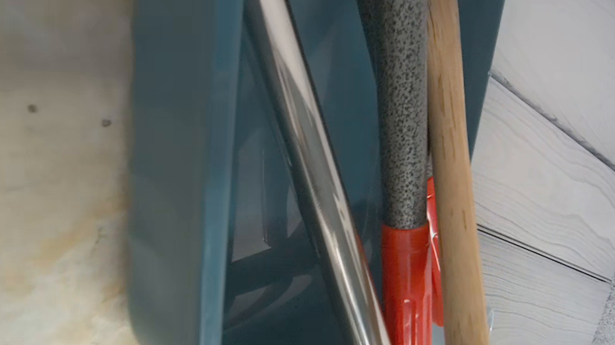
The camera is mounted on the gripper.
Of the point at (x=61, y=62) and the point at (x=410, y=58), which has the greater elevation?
It's the point at (x=410, y=58).

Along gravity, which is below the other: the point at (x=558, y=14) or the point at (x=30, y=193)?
It's the point at (x=30, y=193).

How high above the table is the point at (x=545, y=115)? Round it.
Its height is 3 inches.

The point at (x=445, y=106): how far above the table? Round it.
It's 3 inches up.

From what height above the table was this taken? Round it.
It's 6 inches up.

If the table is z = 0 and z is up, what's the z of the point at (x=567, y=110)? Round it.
Its height is 4 inches.

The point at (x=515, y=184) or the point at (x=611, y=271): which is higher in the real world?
The point at (x=611, y=271) is higher.

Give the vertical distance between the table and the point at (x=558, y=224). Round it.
Its height is 5 inches.

